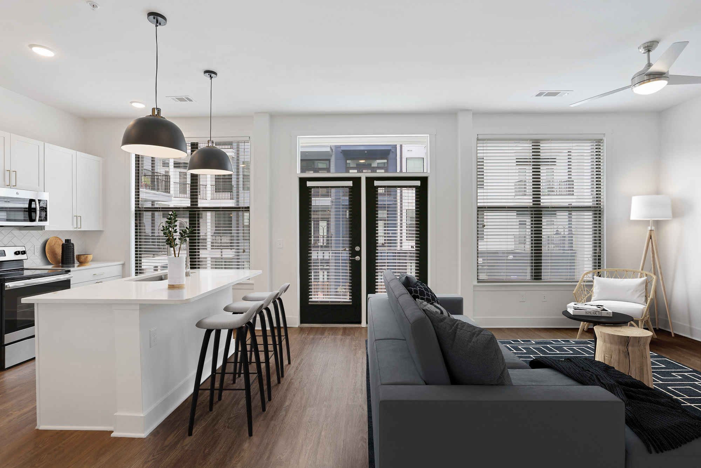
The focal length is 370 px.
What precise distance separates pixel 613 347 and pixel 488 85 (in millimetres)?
2808

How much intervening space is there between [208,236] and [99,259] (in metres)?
1.56

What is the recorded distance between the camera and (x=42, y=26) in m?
2.83

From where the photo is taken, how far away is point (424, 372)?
1653mm

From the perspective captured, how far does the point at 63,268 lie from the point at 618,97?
671 centimetres

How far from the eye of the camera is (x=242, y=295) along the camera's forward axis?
519 cm

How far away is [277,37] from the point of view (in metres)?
3.02

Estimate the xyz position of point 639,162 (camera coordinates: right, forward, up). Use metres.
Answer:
(3.86, 4.91, 0.95)

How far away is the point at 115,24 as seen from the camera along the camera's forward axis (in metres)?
2.79

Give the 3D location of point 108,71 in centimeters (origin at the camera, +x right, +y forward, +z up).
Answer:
(-239, 363, 160)

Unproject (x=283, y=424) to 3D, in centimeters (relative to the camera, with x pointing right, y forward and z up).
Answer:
(-46, 248, -128)

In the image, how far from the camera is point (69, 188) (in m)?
4.58

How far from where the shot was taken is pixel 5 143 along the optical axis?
3756 millimetres

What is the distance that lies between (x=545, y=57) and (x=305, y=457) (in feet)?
12.3

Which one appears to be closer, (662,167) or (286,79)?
(286,79)

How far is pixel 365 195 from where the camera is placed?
510 centimetres

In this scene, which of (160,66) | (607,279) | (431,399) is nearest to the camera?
(431,399)

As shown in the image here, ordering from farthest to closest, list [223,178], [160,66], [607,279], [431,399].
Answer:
[223,178] → [607,279] → [160,66] → [431,399]

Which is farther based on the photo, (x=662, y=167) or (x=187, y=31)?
(x=662, y=167)

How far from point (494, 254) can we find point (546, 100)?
2027 mm

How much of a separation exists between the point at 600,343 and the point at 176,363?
3.26 m

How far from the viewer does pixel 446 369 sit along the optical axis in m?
1.69

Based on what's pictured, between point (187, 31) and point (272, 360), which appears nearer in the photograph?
point (187, 31)
